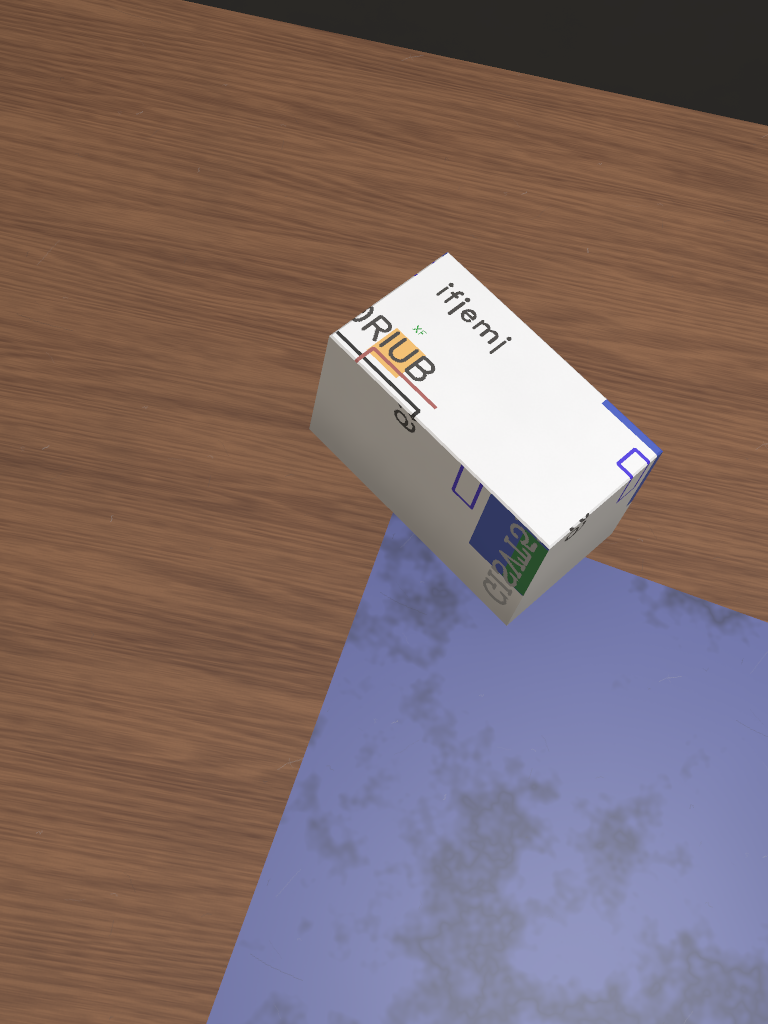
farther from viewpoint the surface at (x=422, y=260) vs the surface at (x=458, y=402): the surface at (x=422, y=260)
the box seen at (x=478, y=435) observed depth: 59.5 cm
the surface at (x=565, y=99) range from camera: 78.5 cm
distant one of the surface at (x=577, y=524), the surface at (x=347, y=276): the surface at (x=347, y=276)
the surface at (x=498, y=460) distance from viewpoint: 59.1 cm
